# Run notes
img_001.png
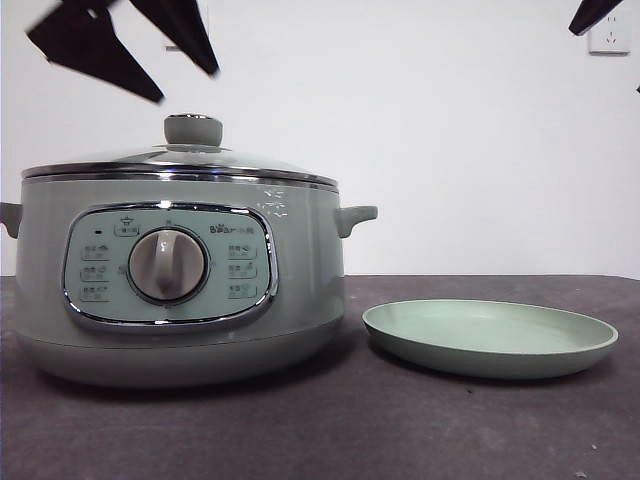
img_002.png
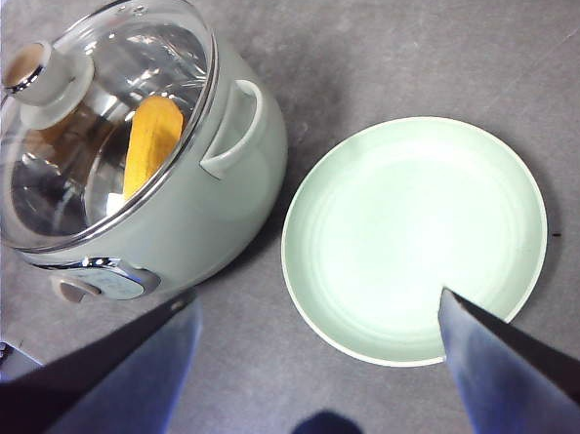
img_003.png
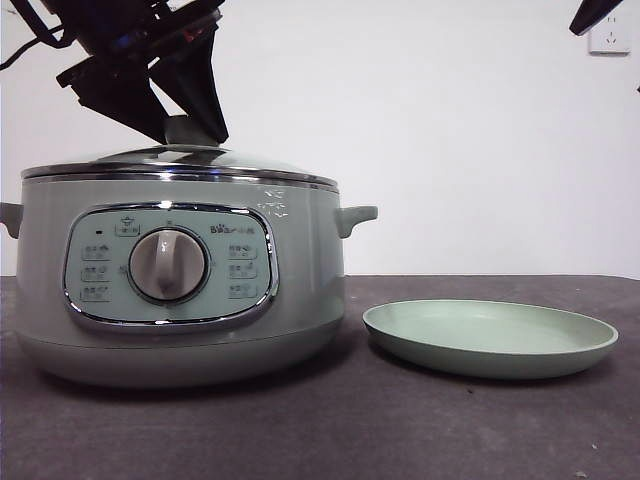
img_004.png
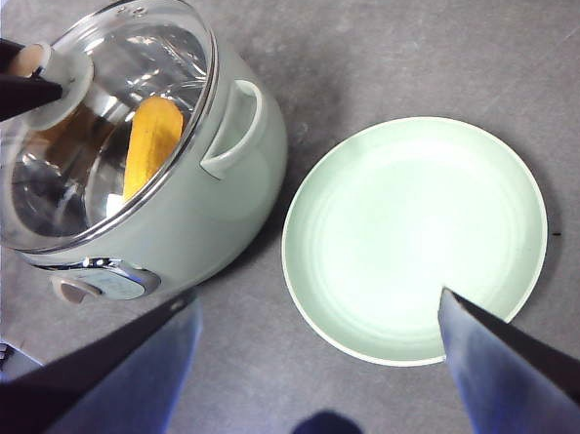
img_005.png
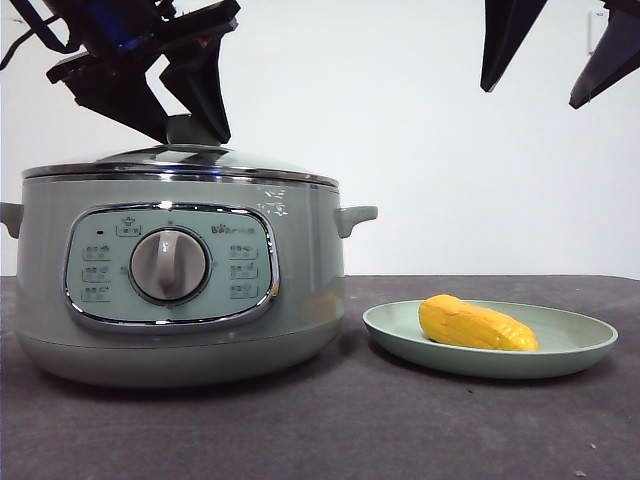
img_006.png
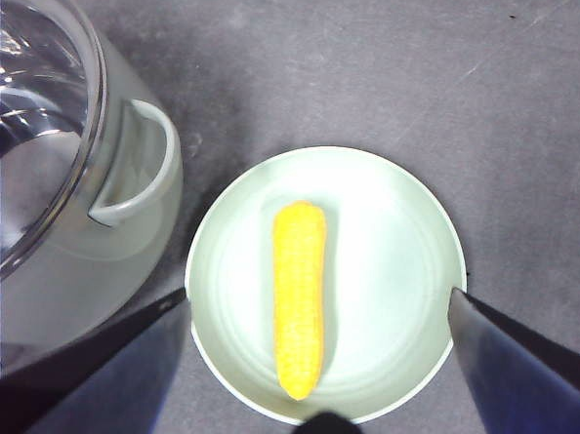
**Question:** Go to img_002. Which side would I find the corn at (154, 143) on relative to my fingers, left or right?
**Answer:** left

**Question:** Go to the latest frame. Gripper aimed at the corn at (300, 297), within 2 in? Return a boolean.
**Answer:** false

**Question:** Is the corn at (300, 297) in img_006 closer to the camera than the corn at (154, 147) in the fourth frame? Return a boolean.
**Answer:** true

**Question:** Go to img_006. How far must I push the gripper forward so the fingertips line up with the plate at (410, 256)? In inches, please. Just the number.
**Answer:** 7.4

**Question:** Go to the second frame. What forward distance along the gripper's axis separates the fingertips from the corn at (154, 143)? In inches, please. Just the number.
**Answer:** 10.8

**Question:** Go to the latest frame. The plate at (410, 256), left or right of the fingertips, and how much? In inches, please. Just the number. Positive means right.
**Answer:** +2.8

